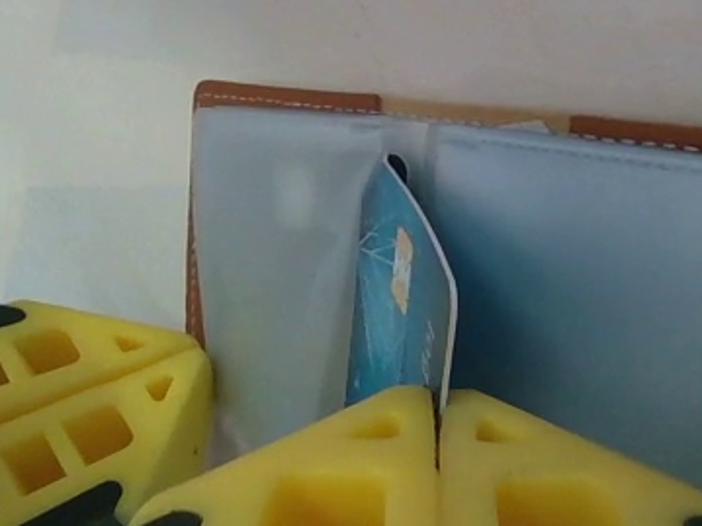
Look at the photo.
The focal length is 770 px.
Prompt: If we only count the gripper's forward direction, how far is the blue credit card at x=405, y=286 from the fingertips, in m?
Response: About 0.024 meters, forward only.

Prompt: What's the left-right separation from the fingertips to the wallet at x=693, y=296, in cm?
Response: Probably 3.0 centimeters to the right.

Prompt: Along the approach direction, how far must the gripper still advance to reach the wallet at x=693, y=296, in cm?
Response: Something like 0.7 centimeters.

